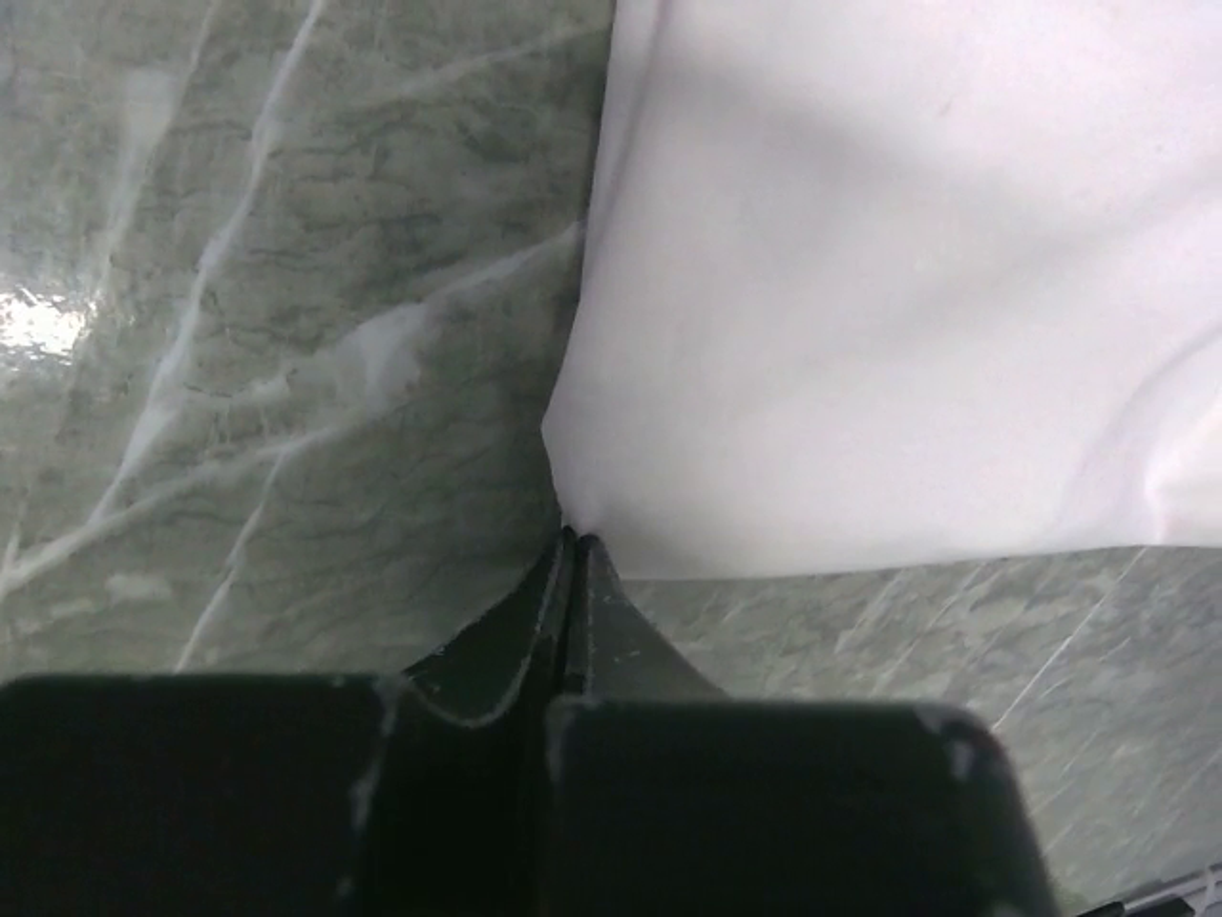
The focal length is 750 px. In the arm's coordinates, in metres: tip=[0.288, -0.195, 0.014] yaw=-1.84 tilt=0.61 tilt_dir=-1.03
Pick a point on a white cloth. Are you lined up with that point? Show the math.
White cloth: pixel (902, 310)
Going straight down, the gripper lands at: (570, 542)
Gap right in the picture ~ 0.065 m
Gap up in the picture ~ 0.045 m
Picture right, in the arm's axes = (cos(yaw), sin(yaw)) = (cos(-1.84), sin(-1.84)) = (-0.266, -0.964)
Picture up, in the arm's axes = (-sin(yaw), cos(yaw)) = (0.964, -0.266)
Move = gap right * picture right + gap up * picture up = 0.065 * (-0.266, -0.964) + 0.045 * (0.964, -0.266) = (0.026, -0.075) m
Goal = tip + move = (0.288, -0.195) + (0.026, -0.075) = (0.314, -0.270) m
Length of the move = sqrt(0.026**2 + (-0.075)**2) = 0.079 m
Lined up (within 0.02 m)? 0.079 >= 0.02, so no
